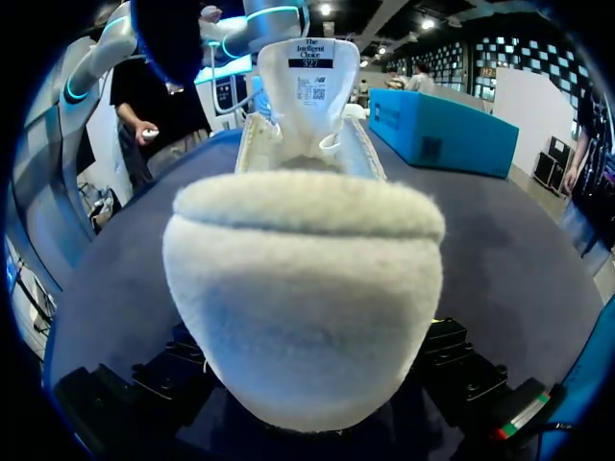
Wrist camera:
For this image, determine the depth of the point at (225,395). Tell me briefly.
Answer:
Approximately 86 mm.
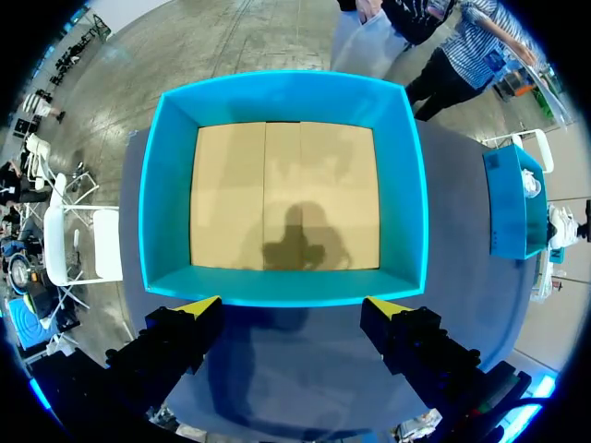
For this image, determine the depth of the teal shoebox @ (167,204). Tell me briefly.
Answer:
Approximately 261 mm.
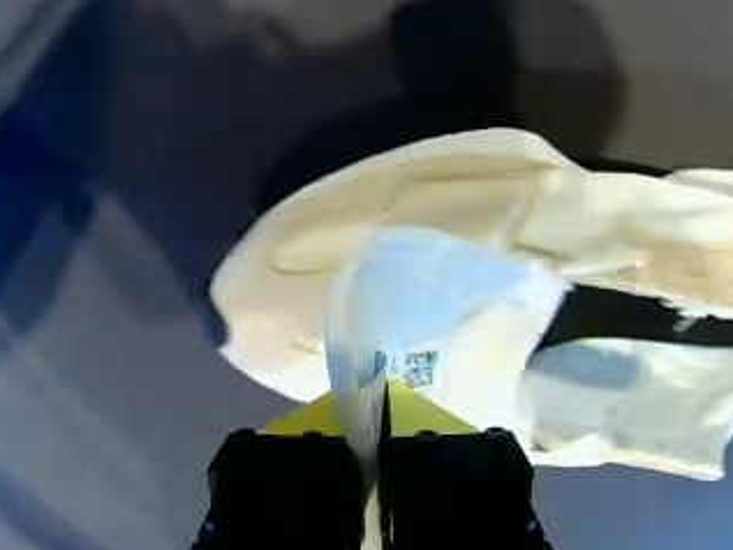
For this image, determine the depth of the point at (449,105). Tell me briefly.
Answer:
Approximately 195 mm.
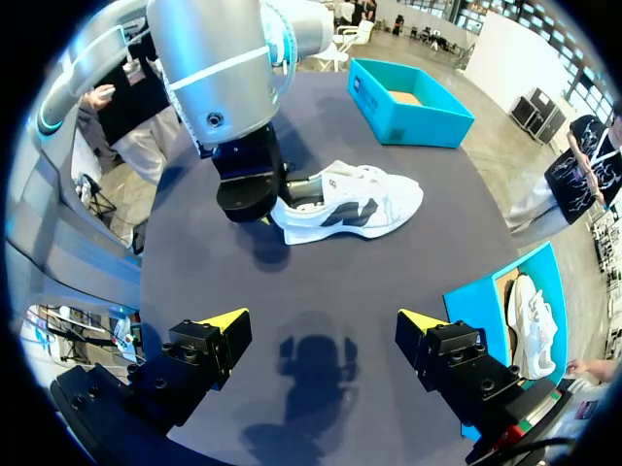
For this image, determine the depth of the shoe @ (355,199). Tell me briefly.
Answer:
Approximately 306 mm.
